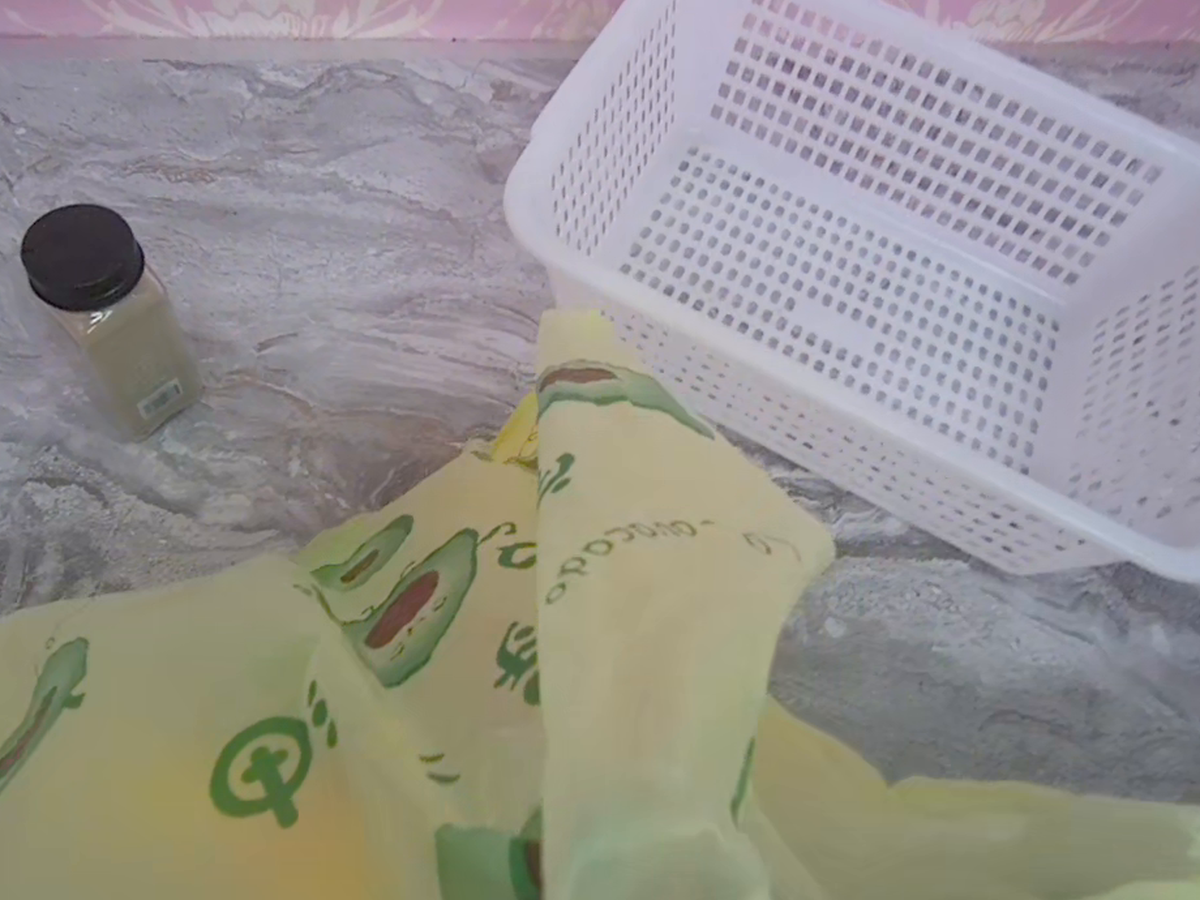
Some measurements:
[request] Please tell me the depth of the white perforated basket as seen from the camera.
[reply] I'd estimate 54.8 cm.
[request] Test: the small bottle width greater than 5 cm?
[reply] no
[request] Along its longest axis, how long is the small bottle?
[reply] around 10.4 cm
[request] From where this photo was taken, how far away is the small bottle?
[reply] 35.0 cm, roughly.
